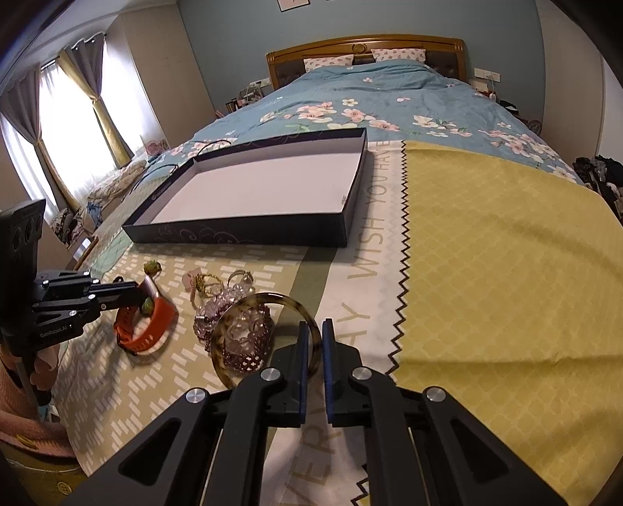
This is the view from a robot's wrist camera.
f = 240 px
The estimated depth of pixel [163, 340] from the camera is 15.0 centimeters.
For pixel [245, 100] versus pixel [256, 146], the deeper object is pixel [245, 100].
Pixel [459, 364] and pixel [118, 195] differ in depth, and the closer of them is pixel [459, 364].
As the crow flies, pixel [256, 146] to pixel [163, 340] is 28.8 centimeters.
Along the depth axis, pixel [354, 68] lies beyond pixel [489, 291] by 132.0 centimeters.
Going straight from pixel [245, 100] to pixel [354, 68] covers 124.8 centimeters.
